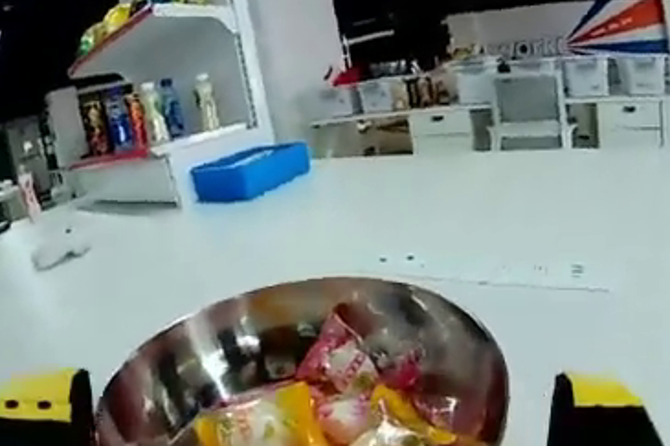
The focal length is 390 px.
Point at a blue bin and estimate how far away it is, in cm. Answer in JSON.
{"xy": [254, 171], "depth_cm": 90.0}
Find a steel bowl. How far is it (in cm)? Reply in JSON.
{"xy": [147, 384], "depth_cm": 19.0}
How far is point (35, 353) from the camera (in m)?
0.357
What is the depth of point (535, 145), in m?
1.929
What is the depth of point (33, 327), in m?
0.421
